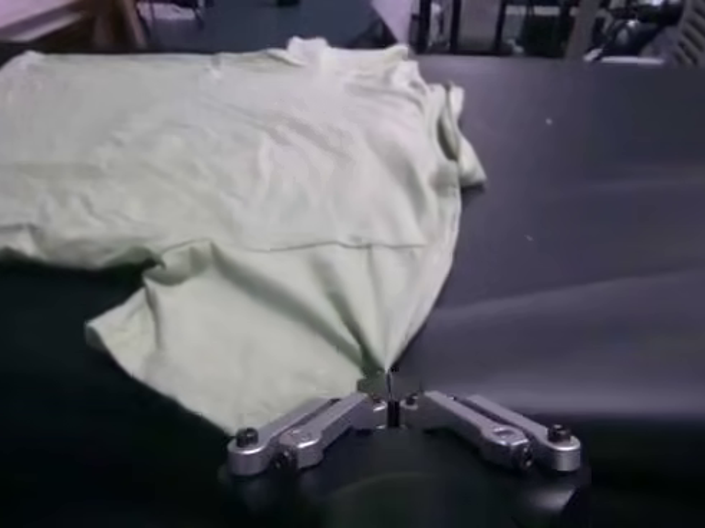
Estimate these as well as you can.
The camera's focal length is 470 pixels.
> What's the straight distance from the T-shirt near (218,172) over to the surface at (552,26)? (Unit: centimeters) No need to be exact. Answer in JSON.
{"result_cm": 388}
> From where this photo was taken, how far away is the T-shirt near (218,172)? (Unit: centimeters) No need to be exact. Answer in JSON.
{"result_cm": 39}
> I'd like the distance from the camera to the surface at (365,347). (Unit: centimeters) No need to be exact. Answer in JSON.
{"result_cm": 25}
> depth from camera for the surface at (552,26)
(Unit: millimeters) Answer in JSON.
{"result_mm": 3489}
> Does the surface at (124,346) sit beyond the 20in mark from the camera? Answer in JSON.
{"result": false}
